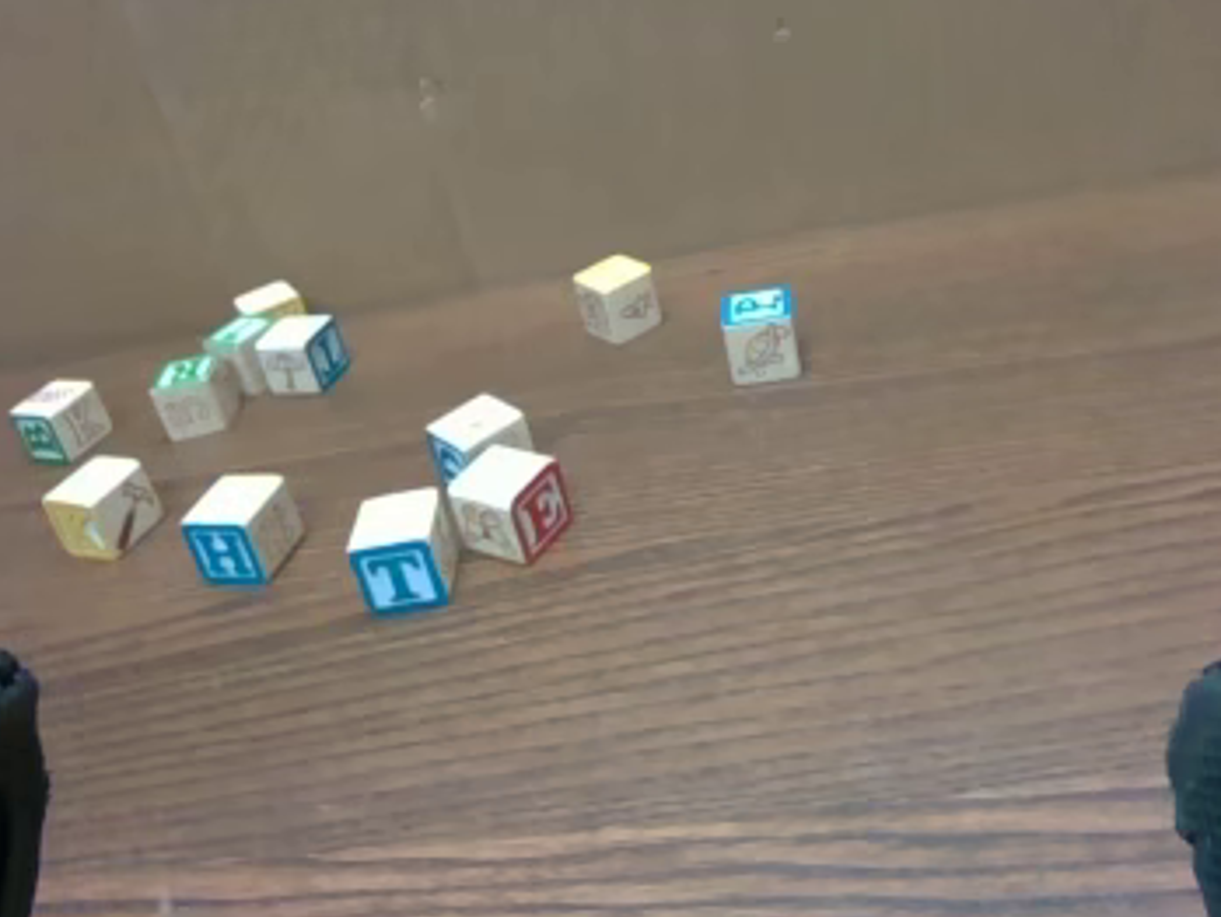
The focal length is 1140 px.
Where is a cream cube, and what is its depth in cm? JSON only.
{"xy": [617, 295], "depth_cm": 54.9}
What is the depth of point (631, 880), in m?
0.29
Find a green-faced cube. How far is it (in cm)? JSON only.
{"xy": [64, 421], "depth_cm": 55.7}
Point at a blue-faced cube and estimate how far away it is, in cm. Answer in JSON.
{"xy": [243, 523], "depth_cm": 42.6}
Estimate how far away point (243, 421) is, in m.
0.57
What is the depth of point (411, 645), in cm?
38.9
